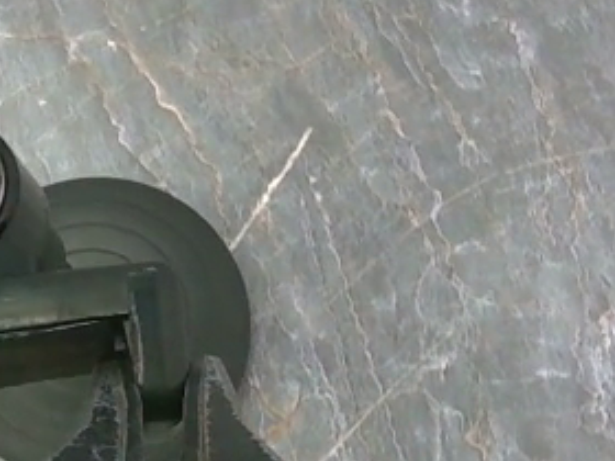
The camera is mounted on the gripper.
Input: In this picture, how far from the camera is point (225, 448)? (Unit: cm) Leave out the unit.
Output: 9.9
Input: In this picture, how far from the camera is point (1, 332)? (Unit: cm) Leave out the unit.
Output: 12.6
Input: In this picture, how far from the camera is point (378, 130)? (Unit: cm) Leave out the unit.
Output: 34.8
Input: In this picture, how far from the camera is point (196, 255)? (Unit: cm) Leave out the unit.
Output: 31.8
Input: In this picture, how far from the camera is point (143, 66)? (Unit: cm) Leave out the unit.
Output: 34.2
Input: In this picture, how far from the camera is point (356, 453)? (Unit: cm) Leave out the unit.
Output: 31.4
